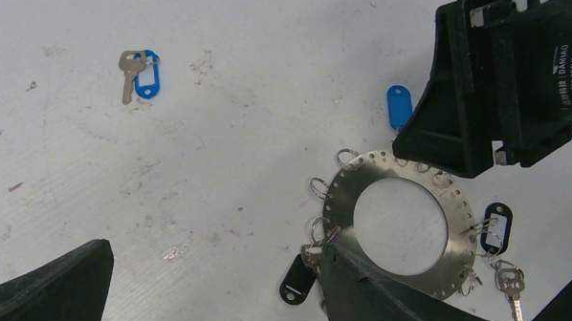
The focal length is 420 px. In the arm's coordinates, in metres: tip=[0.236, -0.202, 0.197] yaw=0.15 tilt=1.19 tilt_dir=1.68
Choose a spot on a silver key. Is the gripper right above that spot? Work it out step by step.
Silver key: pixel (131, 65)
Where the gripper would land: (199, 292)
Error right in the image ≈ -0.068 m
Error up in the image ≈ 0.199 m
Image right, in the arm's axes = (cos(yaw), sin(yaw)) = (cos(0.15), sin(0.15)) = (0.989, 0.149)
Image up, in the arm's axes = (-sin(yaw), cos(yaw)) = (-0.149, 0.989)
Move = error right × image right + error up × image up = -0.068 × (0.989, 0.149) + 0.199 × (-0.149, 0.989) = (-0.097, 0.187) m
New position = tip + move = (0.236, -0.202) + (-0.097, 0.187) = (0.139, -0.015) m
Length of the move = √((-0.097)² + 0.187²) = 0.211 m
Lined up (within 0.02 m)? 0.211 ≥ 0.02, so no
